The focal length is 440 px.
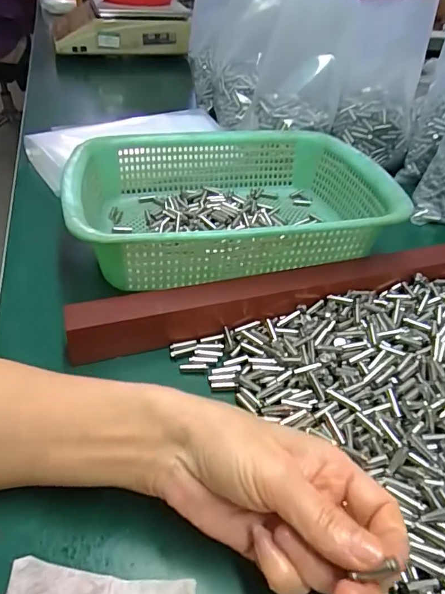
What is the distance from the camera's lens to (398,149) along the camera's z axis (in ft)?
1.91

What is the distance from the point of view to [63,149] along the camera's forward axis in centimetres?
53.4

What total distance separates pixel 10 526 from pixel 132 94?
0.97 metres

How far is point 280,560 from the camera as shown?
0.20 meters

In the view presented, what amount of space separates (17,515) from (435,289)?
1.170 feet

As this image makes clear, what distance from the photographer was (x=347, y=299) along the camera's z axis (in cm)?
36.9

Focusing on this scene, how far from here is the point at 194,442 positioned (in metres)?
0.22

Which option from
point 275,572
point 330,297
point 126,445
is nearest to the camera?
point 275,572

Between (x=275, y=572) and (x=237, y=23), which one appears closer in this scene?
(x=275, y=572)

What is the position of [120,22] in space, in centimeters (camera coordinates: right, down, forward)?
(-22.2, -59.6, 90.2)

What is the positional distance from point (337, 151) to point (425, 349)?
245mm

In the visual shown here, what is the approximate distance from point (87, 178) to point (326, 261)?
24.7 cm

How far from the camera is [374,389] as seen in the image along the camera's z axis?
32.0 cm

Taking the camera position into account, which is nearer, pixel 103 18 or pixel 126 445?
pixel 126 445

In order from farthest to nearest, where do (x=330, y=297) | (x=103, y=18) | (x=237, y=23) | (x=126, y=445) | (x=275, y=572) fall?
(x=103, y=18)
(x=237, y=23)
(x=330, y=297)
(x=126, y=445)
(x=275, y=572)

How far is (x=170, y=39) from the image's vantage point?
0.95 m

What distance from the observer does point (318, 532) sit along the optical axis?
19.2 cm

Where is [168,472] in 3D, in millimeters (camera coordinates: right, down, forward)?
(-26, 83, 224)

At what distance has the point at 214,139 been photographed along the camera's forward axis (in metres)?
0.49

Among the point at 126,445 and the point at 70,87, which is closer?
the point at 126,445

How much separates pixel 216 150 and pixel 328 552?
416 mm

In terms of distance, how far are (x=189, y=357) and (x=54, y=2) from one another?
1467mm

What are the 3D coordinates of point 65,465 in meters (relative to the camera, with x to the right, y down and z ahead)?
(-0.081, 0.086, 0.238)
